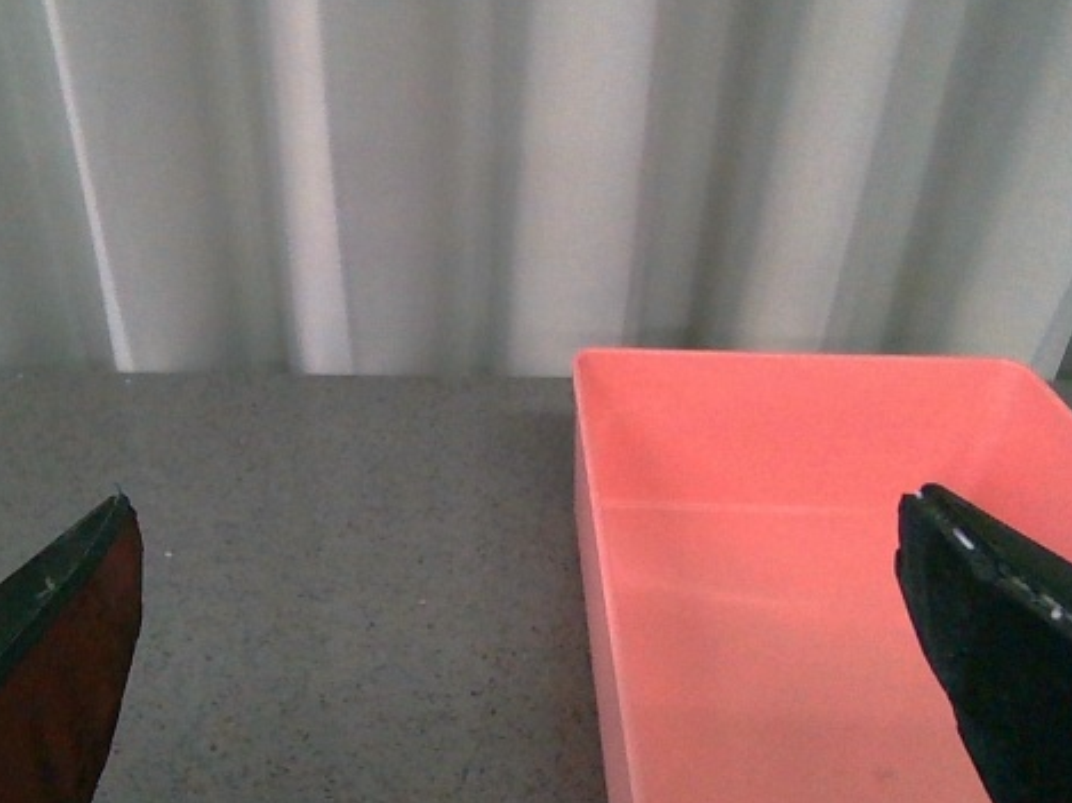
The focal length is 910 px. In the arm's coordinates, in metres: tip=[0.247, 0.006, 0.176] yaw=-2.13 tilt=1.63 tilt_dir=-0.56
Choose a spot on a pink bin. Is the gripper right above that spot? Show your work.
Pink bin: at (773, 710)
Spot straight below the gripper: below the image
Offset right in the image ≈ 0.147 m
Offset up in the image ≈ 0.211 m
Image right, in the arm's axes = (cos(yaw), sin(yaw)) = (cos(-2.13), sin(-2.13)) = (-0.531, -0.848)
Image up, in the arm's axes = (-sin(yaw), cos(yaw)) = (0.848, -0.531)
Move = offset right * image right + offset up * image up = 0.147 * (-0.531, -0.848) + 0.211 * (0.848, -0.531) = (0.101, -0.237) m
Target = tip + move = (0.247, 0.006) + (0.101, -0.237) = (0.348, -0.231) m
Length of the move = sqrt(0.101^2 + (-0.237)^2) = 0.258 m
Lined up (within 0.02 m)? 0.258 >= 0.02, so no
